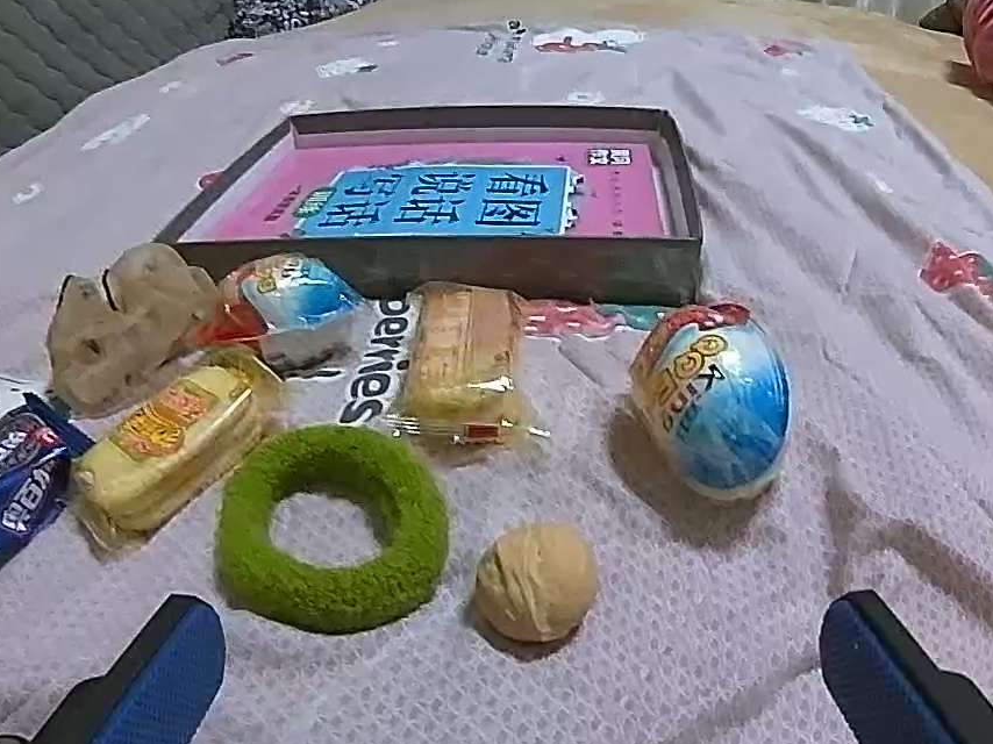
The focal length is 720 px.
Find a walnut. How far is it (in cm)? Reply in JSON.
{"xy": [538, 580], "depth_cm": 17.9}
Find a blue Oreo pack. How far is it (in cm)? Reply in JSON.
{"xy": [9, 476], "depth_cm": 21.7}
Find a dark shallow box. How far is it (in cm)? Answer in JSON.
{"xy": [486, 266], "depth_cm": 35.2}
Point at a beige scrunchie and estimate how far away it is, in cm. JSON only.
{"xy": [126, 324], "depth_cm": 28.6}
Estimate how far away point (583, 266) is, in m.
0.35
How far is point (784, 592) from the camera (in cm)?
19.7
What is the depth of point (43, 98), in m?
0.76
